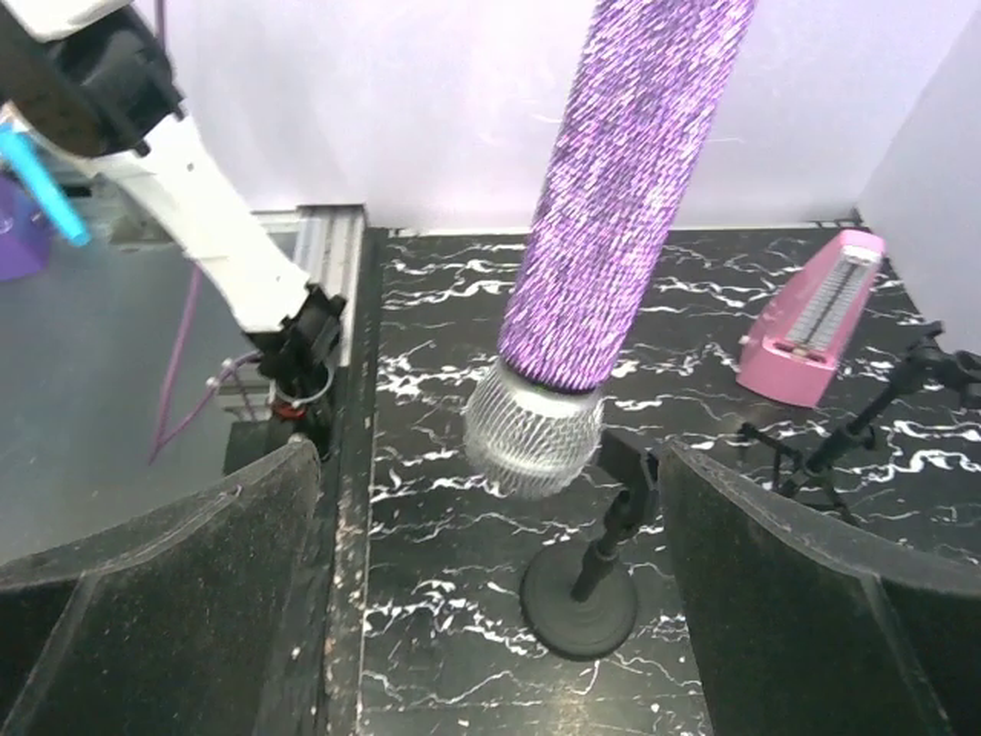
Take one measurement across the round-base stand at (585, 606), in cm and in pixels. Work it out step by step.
Physical size ≈ 11.0 cm
Edges: (524, 573), (630, 631)
Apparent size = √((630 − 524)² + (631 − 573)²) = 121 px
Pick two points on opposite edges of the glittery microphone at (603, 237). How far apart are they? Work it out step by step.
Physical size ≈ 3.8 cm
Edges: (536, 213), (657, 257)
Apparent size = √((657 − 536)² + (257 − 213)²) = 129 px
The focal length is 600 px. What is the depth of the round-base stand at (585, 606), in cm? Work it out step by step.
Depth = focal length × physical size ÷ apparent size = 600 × 11.0 ÷ 121 = 54.5 cm
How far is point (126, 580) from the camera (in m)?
0.07
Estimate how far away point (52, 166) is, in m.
0.87
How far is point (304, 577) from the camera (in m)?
0.57
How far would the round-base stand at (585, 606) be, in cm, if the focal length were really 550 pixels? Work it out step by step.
Depth = focal length × physical size ÷ apparent size = 550 × 11.0 ÷ 121 = 50.0 cm
